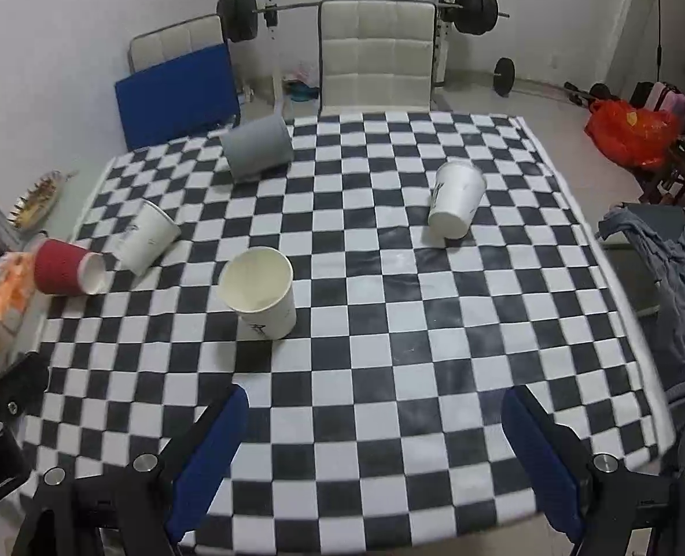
Is the point at (375, 73) out past 90 inches from the camera?
Answer: No
what depth is the point at (610, 481) at
I need it in inches.
Answer: 2.3 inches
How far is the point at (380, 357) from me, looking through this camera (inches)?
Answer: 15.7 inches
Verify: the point at (273, 489) has smaller depth from the camera than the point at (532, 62).
Answer: Yes
Where along the depth axis is the point at (608, 93), counting from the camera (inches)?
Answer: 80.8 inches
Along the viewing direction, how far away is the point at (236, 210) (inches)?
Answer: 21.3 inches
What distance separates the point at (273, 489) from the point at (610, 481) (inches)?
Answer: 13.4 inches
